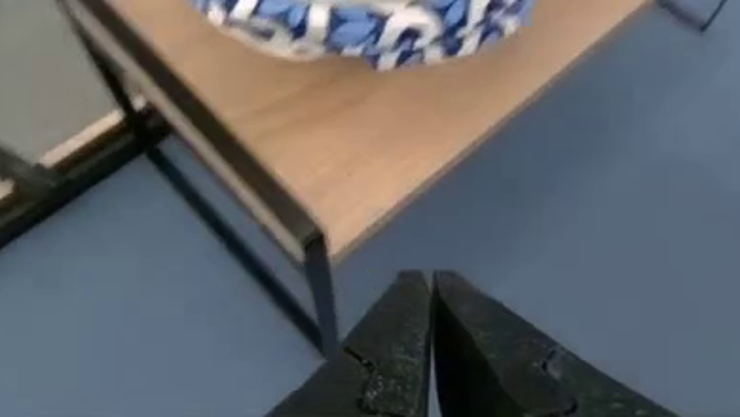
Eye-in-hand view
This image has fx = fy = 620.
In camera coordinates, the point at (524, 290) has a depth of 16 in.
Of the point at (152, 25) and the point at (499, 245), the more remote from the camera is the point at (499, 245).
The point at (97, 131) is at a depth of 17 in.
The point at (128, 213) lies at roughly 17 in from the camera.
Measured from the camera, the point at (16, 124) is 51 in away.
